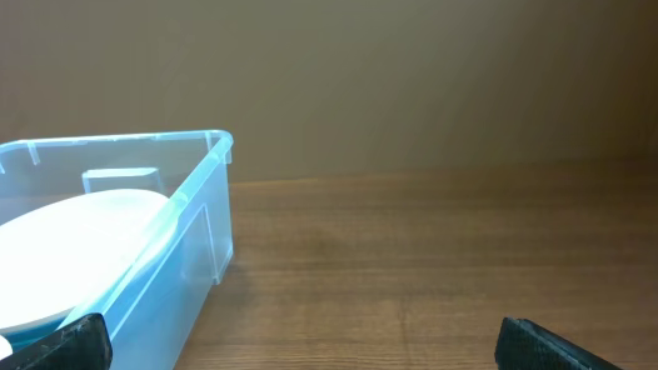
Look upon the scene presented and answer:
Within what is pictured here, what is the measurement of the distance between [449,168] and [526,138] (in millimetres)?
119

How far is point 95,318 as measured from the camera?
0.087 meters

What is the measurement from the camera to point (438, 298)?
0.372 metres

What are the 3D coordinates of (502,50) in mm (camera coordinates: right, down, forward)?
(236, -184, 560)

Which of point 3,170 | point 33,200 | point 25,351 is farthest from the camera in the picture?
point 33,200

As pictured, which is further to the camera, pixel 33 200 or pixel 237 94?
pixel 237 94

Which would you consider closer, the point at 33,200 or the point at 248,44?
the point at 33,200

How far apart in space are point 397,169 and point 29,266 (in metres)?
0.482

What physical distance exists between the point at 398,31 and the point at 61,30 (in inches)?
17.78

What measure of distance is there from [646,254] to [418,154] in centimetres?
30.3

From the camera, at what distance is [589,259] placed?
412 millimetres

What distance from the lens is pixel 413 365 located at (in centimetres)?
30.6

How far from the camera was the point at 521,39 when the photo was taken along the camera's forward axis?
55.4 centimetres

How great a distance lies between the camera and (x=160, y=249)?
0.247 meters

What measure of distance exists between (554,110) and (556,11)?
0.138 meters

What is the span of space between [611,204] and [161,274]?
52.3 centimetres

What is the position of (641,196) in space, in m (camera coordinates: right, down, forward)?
(0.395, 0.015, 0.524)

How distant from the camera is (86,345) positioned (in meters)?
0.082

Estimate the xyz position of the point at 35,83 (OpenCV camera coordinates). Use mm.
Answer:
(-420, -146, 560)

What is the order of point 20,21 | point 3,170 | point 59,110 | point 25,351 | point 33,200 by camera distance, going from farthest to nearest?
point 59,110 → point 20,21 → point 33,200 → point 3,170 → point 25,351

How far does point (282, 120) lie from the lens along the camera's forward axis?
59.7 cm

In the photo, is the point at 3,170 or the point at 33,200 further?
the point at 33,200

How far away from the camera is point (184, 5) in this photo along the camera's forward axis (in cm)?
52.0
